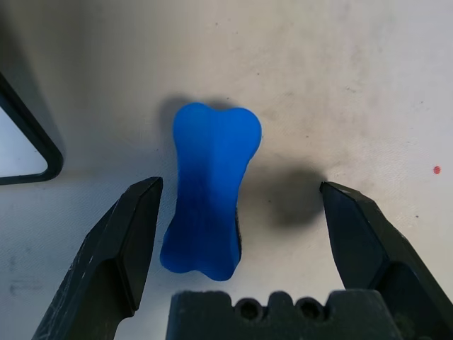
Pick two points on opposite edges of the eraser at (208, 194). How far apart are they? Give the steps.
Actual size ≈ 7.8 cm
Edges: (199, 271), (219, 109)
Size in pixels = √((219 - 199)² + (271 - 109)²) = 163 px
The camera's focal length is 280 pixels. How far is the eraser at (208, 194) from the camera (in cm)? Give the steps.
Distance from the camera = focal length · actual size / size in pixels = 280 · 7.8 / 163 = 13.4 cm
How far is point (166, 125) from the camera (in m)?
0.140
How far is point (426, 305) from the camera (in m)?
0.067
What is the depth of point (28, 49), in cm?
13.5
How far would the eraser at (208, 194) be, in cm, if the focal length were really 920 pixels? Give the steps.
Distance from the camera = focal length · actual size / size in pixels = 920 · 7.8 / 163 = 44.0 cm
